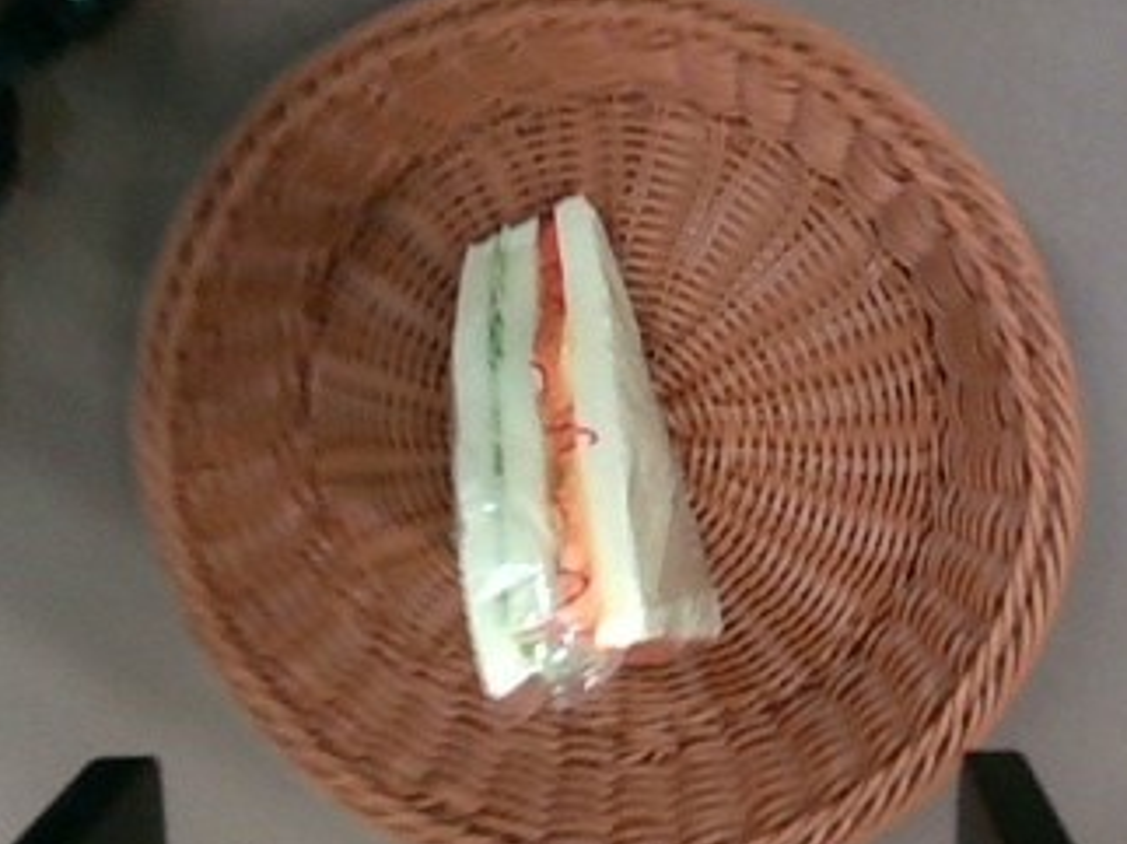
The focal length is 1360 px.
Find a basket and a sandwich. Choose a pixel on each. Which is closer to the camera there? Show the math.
Basket: at (866, 414), depth: about 44.1 cm
Sandwich: at (568, 467), depth: about 37.1 cm
Compare the depths: 37.1 < 44.1
Answer: sandwich
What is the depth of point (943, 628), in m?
0.432
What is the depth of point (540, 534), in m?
0.360
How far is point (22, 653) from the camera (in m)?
0.512
